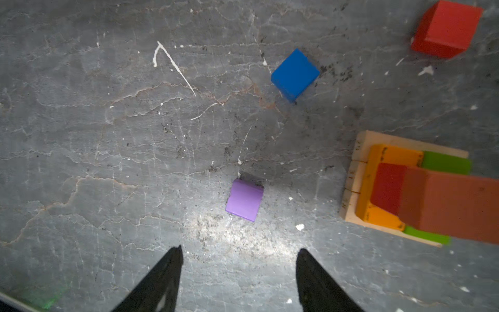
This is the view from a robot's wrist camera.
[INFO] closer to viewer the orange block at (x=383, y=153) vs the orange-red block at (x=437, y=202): the orange-red block
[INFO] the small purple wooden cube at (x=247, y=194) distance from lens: 16.3 cm
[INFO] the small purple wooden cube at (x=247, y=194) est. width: 2.8 cm
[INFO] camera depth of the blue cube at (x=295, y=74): 15.2 cm
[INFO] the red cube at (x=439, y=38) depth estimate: 13.4 cm
